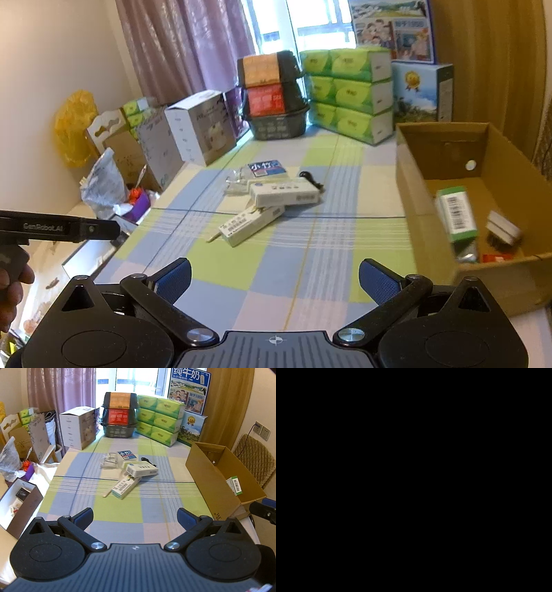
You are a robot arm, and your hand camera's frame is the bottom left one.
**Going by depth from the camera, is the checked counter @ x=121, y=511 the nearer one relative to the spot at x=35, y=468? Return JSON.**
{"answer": true}

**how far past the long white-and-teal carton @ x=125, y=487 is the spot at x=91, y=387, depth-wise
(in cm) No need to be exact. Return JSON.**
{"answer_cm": 75}

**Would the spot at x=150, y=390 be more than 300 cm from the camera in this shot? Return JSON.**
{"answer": false}

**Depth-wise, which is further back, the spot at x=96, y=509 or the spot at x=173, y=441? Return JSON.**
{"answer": "spot at x=173, y=441"}

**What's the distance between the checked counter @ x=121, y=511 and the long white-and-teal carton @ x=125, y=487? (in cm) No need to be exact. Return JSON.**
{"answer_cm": 8}

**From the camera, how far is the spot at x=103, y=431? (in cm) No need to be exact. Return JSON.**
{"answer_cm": 76}

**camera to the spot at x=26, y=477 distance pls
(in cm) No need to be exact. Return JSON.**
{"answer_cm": 71}

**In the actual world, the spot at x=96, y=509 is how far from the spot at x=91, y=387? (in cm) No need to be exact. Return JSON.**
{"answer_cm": 144}

